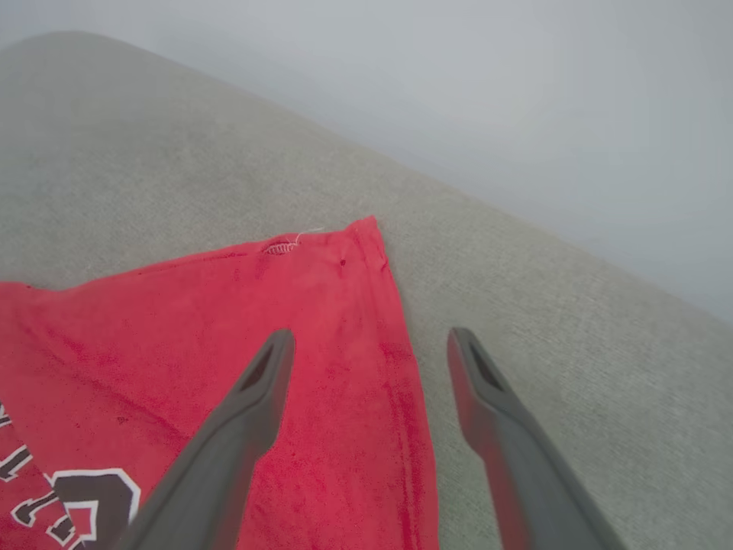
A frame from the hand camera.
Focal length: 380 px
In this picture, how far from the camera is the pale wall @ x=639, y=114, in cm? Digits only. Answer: 31.6
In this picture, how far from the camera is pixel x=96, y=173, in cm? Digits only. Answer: 31.4
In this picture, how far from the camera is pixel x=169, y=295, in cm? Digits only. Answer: 22.9
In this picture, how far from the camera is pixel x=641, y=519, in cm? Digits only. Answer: 19.0
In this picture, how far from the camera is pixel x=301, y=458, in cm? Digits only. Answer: 19.6
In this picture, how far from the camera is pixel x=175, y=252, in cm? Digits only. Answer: 27.0
